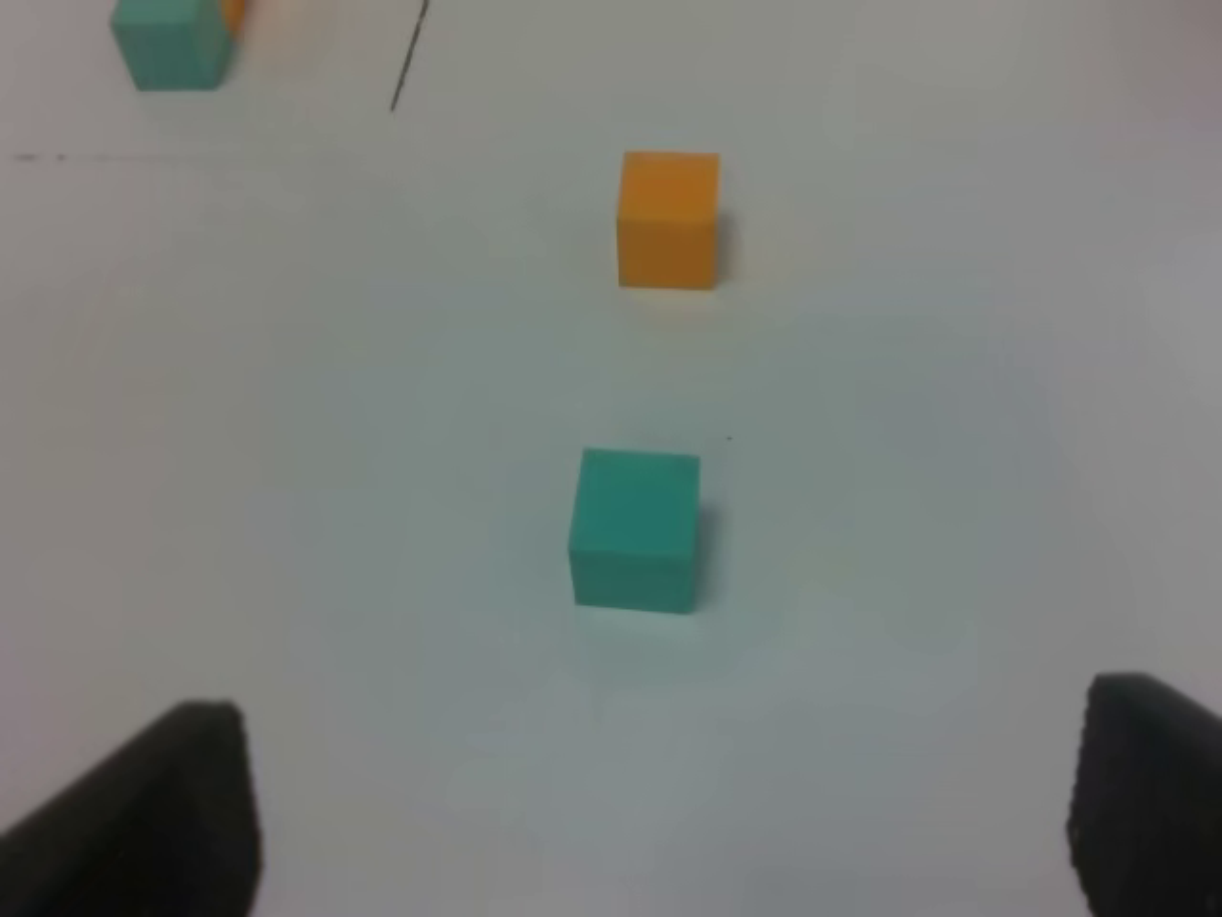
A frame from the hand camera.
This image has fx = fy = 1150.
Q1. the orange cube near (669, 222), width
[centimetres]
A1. About 3.9 cm

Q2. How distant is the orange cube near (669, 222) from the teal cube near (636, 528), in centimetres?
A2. About 14.5 cm

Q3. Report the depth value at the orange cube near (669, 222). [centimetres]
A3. About 45.5 cm

